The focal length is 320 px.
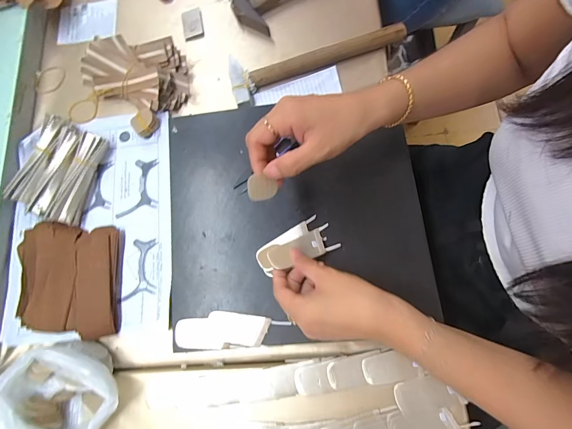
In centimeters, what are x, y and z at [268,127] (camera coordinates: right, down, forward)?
(-1.5, -7.5, 28.1)

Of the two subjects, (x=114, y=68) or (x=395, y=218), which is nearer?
(x=395, y=218)

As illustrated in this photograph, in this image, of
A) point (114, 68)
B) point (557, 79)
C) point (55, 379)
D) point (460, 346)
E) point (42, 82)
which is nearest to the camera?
point (557, 79)

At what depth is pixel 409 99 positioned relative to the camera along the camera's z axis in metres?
0.30

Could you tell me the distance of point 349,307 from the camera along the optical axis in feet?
0.95

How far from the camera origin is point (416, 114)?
13.47 inches

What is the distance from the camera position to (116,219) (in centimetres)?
43.3

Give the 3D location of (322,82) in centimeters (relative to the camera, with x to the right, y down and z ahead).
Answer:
(5.0, -18.3, 45.1)

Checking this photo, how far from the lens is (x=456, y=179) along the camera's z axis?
437mm

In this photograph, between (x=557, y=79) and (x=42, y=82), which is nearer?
(x=557, y=79)

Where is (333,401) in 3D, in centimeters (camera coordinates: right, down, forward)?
(5.1, 20.4, 35.4)

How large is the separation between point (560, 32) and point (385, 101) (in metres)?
0.16

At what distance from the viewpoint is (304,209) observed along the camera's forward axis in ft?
1.29

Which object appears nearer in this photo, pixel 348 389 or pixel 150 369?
pixel 348 389

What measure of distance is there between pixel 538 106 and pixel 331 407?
0.34m

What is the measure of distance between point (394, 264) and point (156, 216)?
309mm

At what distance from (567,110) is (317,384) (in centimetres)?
32.9

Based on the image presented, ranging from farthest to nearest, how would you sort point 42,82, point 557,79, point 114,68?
1. point 42,82
2. point 114,68
3. point 557,79

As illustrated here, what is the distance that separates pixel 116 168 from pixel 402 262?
39.7cm

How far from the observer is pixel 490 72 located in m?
0.33

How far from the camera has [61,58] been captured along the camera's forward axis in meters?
0.51

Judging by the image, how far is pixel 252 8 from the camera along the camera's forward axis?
472 mm

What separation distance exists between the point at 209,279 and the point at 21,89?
0.39 meters
